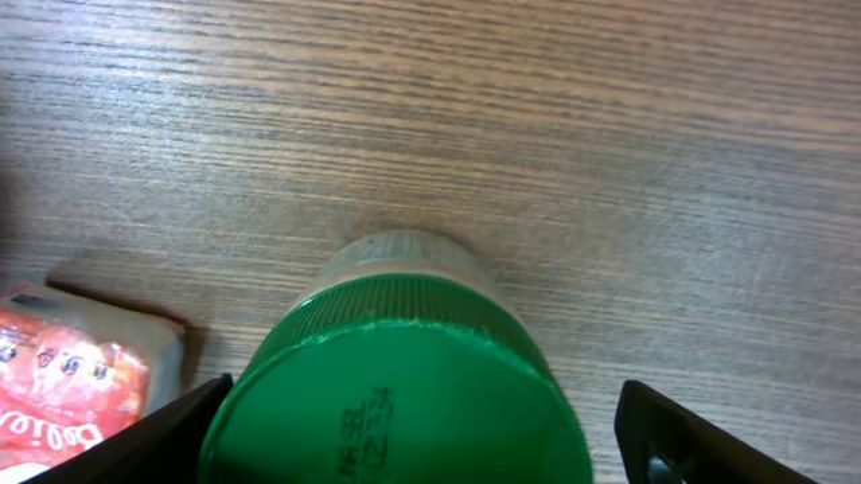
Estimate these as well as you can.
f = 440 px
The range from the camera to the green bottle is 6.9 centimetres.
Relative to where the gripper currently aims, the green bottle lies 0.4 centimetres left and 2.1 centimetres up.
